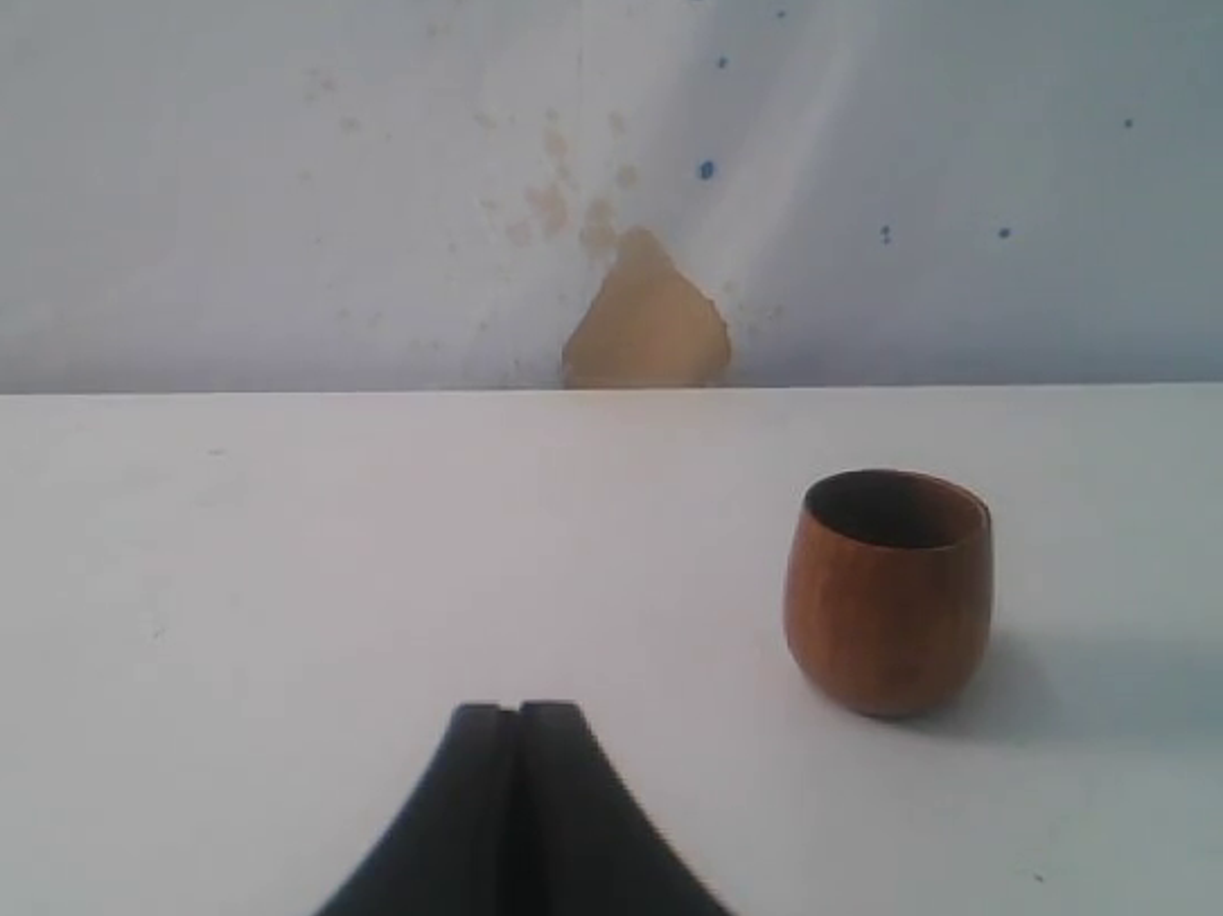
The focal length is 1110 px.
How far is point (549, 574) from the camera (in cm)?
50.7
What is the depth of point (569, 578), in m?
0.50
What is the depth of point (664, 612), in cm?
47.4
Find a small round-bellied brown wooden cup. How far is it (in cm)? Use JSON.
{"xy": [890, 569], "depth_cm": 37.1}
